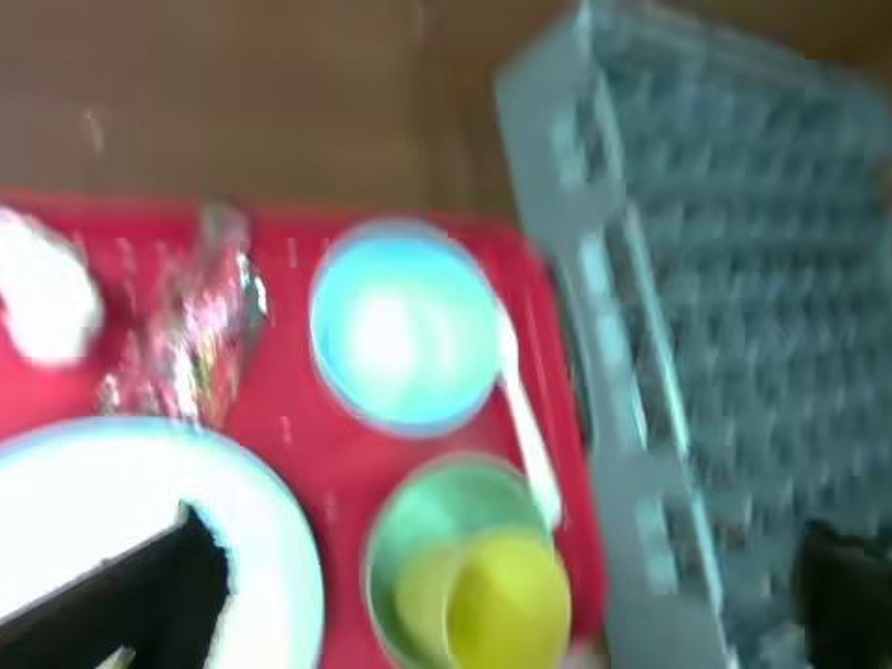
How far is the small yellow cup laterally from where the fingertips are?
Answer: 0.5in to the left
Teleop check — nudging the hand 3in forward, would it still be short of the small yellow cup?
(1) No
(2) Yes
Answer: 2
